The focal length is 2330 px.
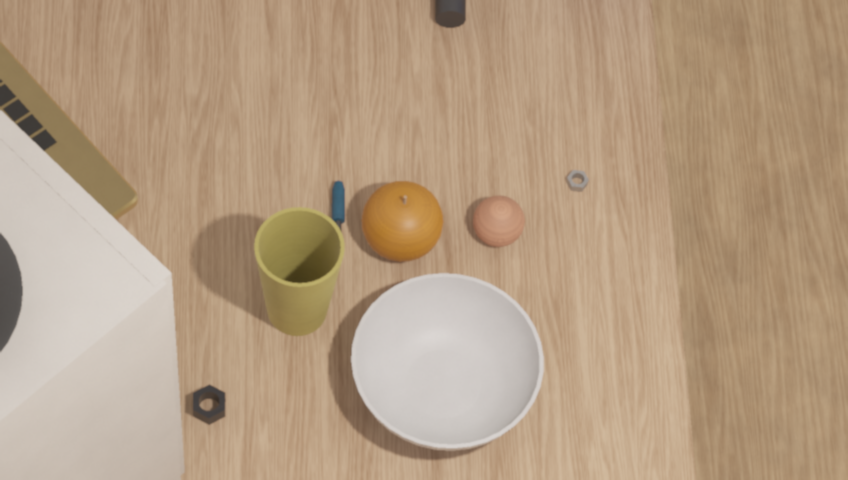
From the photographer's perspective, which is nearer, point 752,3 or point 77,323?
point 77,323

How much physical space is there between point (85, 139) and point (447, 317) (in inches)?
13.42

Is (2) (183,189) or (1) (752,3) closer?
(2) (183,189)

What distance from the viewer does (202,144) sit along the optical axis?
1.96 metres

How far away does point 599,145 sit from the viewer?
198.9 centimetres

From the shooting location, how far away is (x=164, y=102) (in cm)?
198.1

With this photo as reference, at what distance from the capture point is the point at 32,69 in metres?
1.99

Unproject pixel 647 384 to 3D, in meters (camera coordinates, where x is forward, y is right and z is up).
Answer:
(1.886, 0.181, -0.117)

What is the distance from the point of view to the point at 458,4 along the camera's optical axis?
201.8 centimetres

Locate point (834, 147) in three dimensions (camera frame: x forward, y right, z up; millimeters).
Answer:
(2790, 492, 111)

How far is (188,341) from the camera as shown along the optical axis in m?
1.88

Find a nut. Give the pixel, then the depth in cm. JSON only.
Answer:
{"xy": [580, 176], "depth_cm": 196.8}

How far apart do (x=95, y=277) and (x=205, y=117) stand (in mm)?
475

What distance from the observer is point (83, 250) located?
1.53m

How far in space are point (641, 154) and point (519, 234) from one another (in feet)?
0.48

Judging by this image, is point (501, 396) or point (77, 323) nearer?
point (77, 323)

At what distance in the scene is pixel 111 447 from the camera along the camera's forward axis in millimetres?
1652

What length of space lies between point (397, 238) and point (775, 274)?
0.93 metres

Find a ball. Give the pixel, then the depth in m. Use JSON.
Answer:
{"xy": [498, 221], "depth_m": 1.902}
